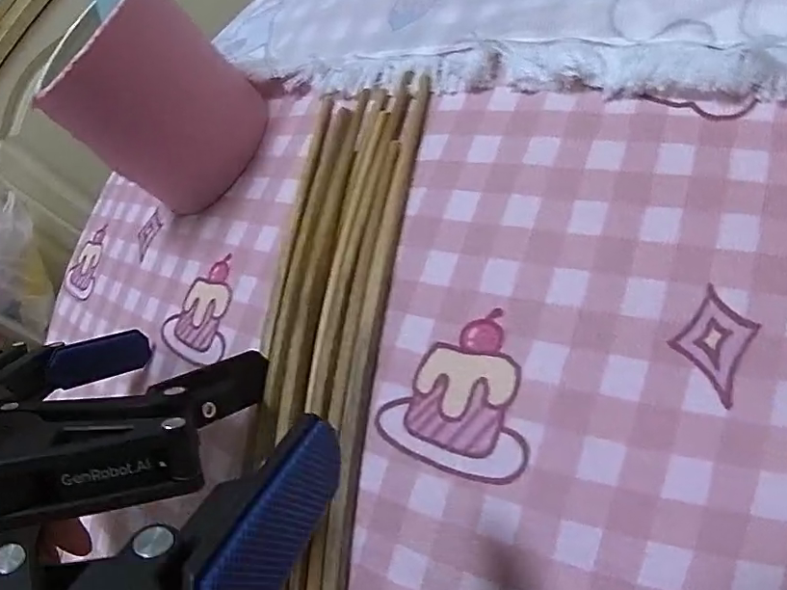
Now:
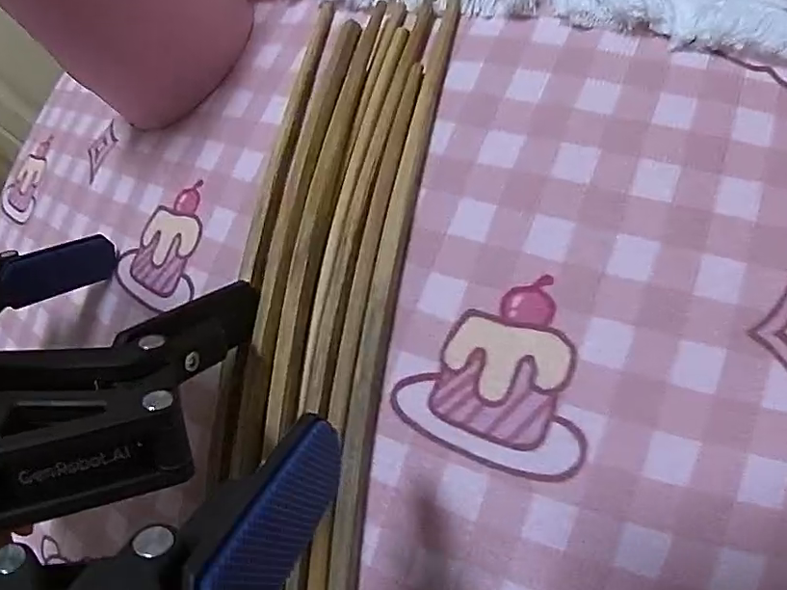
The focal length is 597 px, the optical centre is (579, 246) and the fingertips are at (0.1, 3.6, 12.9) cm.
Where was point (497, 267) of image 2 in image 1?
[458, 305]
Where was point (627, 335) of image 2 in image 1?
[563, 355]
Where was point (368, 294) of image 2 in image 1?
[356, 335]
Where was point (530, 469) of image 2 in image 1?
[483, 474]
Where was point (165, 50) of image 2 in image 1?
[193, 146]
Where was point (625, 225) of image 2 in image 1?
[562, 259]
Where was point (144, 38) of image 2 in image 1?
[174, 138]
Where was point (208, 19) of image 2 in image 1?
[228, 117]
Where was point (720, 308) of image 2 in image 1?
[644, 324]
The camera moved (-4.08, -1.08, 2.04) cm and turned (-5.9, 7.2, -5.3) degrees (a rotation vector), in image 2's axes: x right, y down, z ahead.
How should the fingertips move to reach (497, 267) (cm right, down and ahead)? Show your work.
Match in image 1: (458, 305)
Lens distortion: small
With the camera's turn undone = (458, 305) rotated by (5.9, -7.2, 5.3) degrees = (376, 229)
Disparity in x = 376 - 497 = -121 px
Pixels from centre = 376 - 579 = -203 px
Depth = (focal length × move right - pixels from centre × move ahead) / disparity = (597 × (-4.08) - (-203) × 2.04) / (-121) = (-2435.76 - (-414.12)) / (-121) = -2021.64 / (-121) = 16.7 cm
Right of the camera = (x - centre x) × depth / focal length = (497 - 579) × 16.7 / 597 = -2.3 cm
Down from the camera = (y - centre y) × depth / focal length = (267 - 246) × 16.7 / 597 = 0.6 cm
From the fingertips = (right, down, depth) - fingertips = (-2.3, 0.6, 16.7) - (0.1, 3.6, 12.9) = (-2.4, -3.0, 3.8) cm
Between the fingers? no
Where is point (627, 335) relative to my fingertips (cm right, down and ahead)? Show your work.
Match in image 1: (563, 355)
Lens distortion: small
With the camera's turn undone = (563, 355) rotated by (5.9, -7.2, 5.3) degrees = (481, 288)
Disparity in x = 481 - 627 = -146 px
Pixels from centre = 481 - 579 = -98 px
Depth = (focal length × move right - pixels from centre × move ahead) / disparity = (597 × (-4.08) - (-98) × 2.04) / (-146) = (-2435.76 - (-199.92)) / (-146) = -2235.84 / (-146) = 15.3 cm
Right of the camera = (x - centre x) × depth / focal length = (627 - 579) × 15.3 / 597 = 1.2 cm
Down from the camera = (y - centre y) × depth / focal length = (335 - 246) × 15.3 / 597 = 2.3 cm
From the fingertips = (right, down, depth) - fingertips = (1.2, 2.3, 15.3) - (0.1, 3.6, 12.9) = (1.1, -1.3, 2.4) cm
Between the fingers? no
